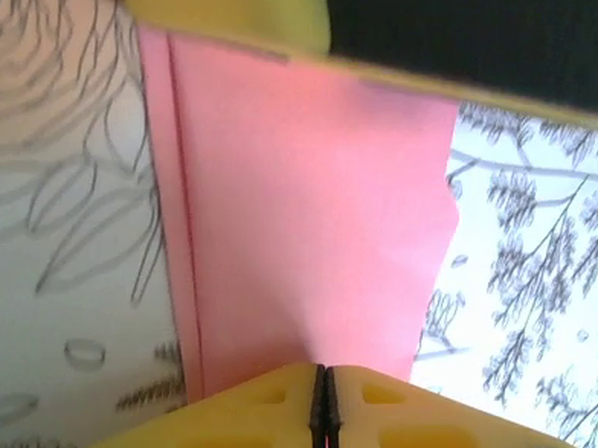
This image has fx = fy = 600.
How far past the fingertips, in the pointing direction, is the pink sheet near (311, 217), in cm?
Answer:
1.6 centimetres
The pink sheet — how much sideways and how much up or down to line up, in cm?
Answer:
Left 0.2 centimetres and up 2.2 centimetres
